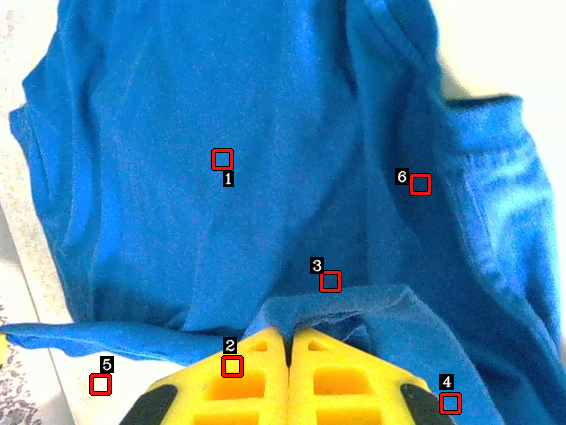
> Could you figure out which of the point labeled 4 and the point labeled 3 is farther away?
It's the point labeled 3.
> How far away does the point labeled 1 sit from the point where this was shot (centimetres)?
Its depth is about 24cm.
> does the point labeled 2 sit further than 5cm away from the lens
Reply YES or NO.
YES
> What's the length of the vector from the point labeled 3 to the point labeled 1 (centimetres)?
11cm
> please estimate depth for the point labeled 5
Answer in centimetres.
51cm.
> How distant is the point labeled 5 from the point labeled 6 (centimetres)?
It comes to 55cm.
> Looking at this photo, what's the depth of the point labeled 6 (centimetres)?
The camera is 16cm from the point labeled 6.
